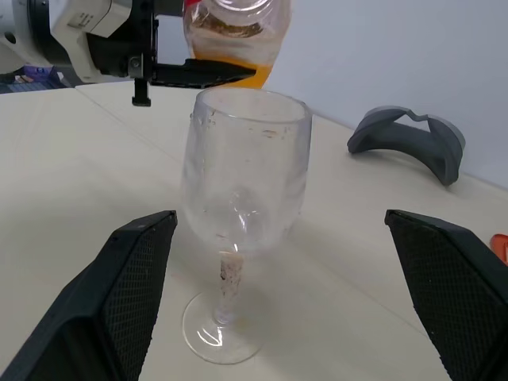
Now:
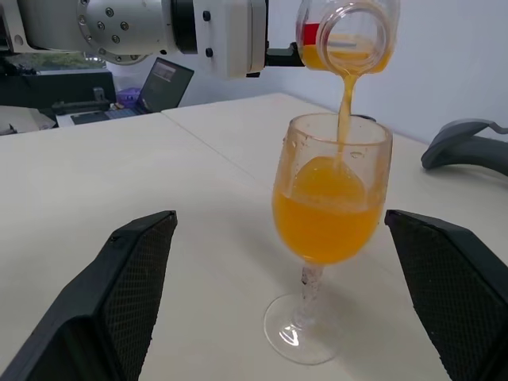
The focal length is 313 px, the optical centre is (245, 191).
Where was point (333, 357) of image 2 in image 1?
[254, 355]
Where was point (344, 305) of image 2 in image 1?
[269, 297]
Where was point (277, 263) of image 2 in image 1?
[199, 255]
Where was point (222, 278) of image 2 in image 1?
hidden
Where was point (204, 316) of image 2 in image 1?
hidden
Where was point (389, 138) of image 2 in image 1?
[308, 116]
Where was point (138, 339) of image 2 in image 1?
on the gripper
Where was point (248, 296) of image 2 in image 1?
[165, 294]
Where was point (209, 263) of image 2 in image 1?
hidden
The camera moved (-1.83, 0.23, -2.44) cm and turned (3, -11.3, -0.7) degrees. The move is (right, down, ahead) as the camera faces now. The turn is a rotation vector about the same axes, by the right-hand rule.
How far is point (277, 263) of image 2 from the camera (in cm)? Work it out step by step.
In image 1: (199, 255)
Lens distortion: small
Without the rotation = (199, 255) rotated by (-3, 11.3, 0.7) degrees = (260, 271)
Parallax in x = 260 - 277 = -17 px
Pixels from centre = 260 - 245 = 15 px
Depth = (focal length * move right - pixels from centre * move ahead) / parallax = (313 * (-1.83) - 15 * (-2.44)) / (-17) = (-572.79 - (-36.6)) / (-17) = -536.19 / (-17) = 31.5 cm
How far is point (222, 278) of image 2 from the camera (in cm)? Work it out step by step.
In image 1: hidden, so can't triangulate
Depth ≈ 30.2 cm
